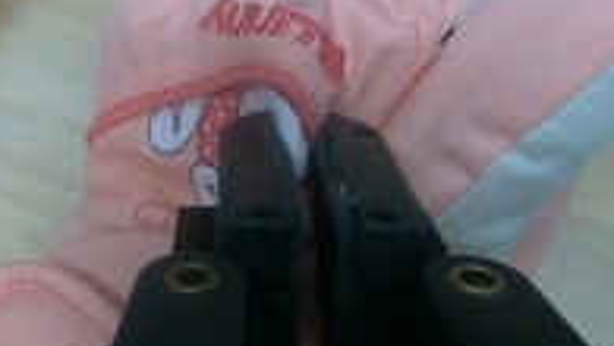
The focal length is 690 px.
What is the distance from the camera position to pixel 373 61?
118mm

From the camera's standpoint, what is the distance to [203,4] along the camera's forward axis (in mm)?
124

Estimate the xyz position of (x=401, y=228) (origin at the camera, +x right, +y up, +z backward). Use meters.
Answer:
(0.010, -0.006, -0.077)

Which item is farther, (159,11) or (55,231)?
(55,231)

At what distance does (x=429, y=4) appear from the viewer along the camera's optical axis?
12.0 centimetres

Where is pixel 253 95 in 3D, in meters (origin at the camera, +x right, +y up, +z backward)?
(-0.009, 0.013, -0.113)

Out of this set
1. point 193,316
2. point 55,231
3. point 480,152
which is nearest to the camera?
point 193,316

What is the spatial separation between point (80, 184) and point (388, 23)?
3.40 inches

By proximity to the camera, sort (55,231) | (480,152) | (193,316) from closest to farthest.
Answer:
(193,316) < (480,152) < (55,231)

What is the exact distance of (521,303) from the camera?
0.230ft

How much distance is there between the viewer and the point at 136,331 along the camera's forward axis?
0.206 feet

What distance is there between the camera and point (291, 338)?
80mm

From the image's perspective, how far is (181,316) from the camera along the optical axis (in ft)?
0.214

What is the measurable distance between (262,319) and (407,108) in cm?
5.1

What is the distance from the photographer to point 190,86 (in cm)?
11.9

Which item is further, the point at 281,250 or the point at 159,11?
the point at 159,11

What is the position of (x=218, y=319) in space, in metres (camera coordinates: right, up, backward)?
(-0.009, -0.014, -0.065)

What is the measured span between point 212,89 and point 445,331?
0.065 meters

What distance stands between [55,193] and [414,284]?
11.1 cm

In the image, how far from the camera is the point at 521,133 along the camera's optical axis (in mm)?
104
